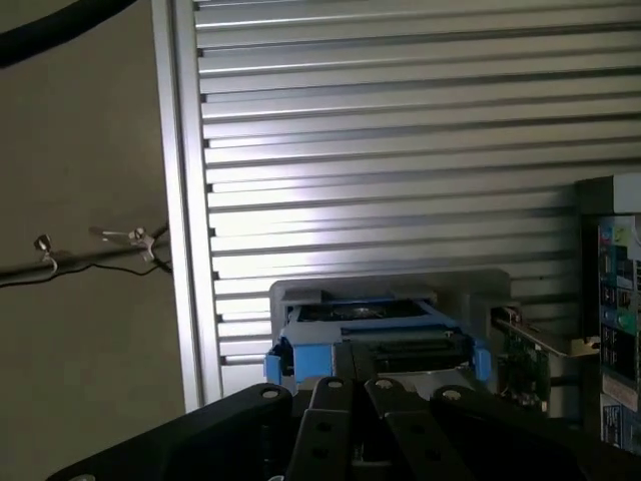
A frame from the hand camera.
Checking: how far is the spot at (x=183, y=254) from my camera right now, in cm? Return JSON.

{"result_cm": 36.2}

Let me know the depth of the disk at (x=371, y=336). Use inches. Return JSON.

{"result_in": 9.0}

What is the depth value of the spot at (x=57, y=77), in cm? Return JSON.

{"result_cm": 122.9}

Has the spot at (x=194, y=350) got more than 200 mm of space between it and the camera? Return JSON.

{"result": true}

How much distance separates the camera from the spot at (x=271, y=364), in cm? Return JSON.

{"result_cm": 20.2}

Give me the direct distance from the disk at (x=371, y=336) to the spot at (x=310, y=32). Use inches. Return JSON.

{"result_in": 10.8}

